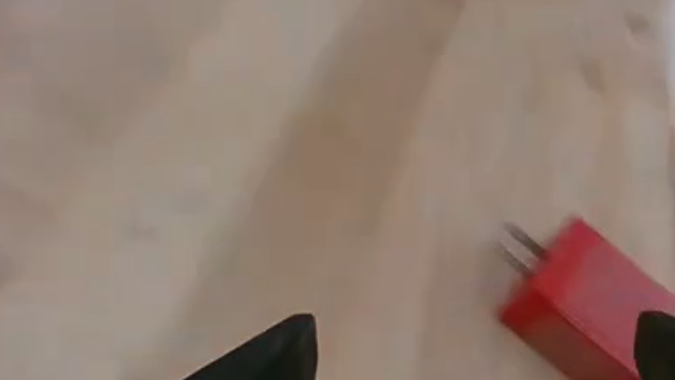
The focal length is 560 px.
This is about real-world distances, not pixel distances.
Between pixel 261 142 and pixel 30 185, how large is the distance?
7.7cm

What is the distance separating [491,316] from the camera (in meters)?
0.204

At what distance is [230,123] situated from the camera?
0.746 feet

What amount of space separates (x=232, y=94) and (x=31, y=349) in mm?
117

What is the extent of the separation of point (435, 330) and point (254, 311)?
6.4cm

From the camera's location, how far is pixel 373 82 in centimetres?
26.0

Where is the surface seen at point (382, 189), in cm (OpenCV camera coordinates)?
(1.9, 0.0, 22.7)

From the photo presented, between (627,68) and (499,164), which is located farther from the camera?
(627,68)

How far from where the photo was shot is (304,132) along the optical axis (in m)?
0.234

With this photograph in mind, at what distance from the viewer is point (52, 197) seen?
19.3 centimetres

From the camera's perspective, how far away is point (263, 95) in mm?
239

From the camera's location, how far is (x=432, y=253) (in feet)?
0.705

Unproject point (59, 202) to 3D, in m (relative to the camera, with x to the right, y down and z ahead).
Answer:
(-0.087, 0.005, 0.192)

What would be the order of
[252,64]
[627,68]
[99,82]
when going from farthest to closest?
[627,68] > [252,64] > [99,82]

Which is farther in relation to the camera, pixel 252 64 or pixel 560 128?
pixel 560 128

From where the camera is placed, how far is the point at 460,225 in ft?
0.741

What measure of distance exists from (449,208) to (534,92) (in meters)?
0.100
